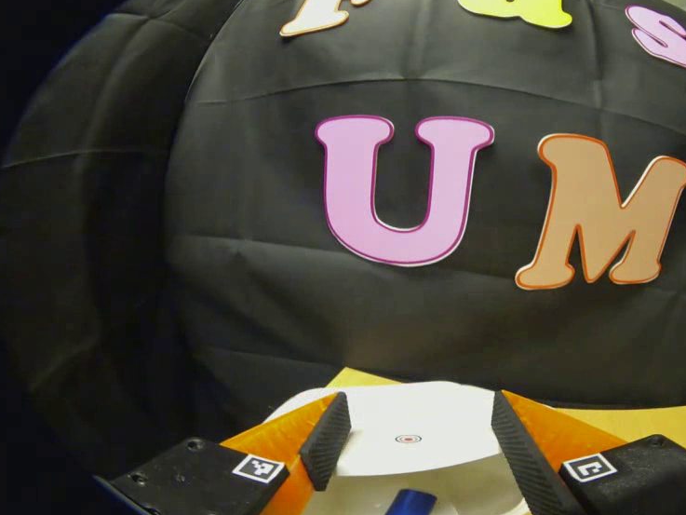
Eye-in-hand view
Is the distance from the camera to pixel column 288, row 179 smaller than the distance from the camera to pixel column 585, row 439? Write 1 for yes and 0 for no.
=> 0
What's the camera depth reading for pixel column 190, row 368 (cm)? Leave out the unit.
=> 77.6
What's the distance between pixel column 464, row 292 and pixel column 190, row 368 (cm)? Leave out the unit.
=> 83.3
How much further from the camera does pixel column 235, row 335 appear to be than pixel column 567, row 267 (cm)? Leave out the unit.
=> 34.8
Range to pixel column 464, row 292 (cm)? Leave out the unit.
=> 48.7
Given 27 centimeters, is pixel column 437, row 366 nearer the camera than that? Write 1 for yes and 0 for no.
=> 0
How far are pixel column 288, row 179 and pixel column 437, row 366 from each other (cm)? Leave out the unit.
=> 54.5
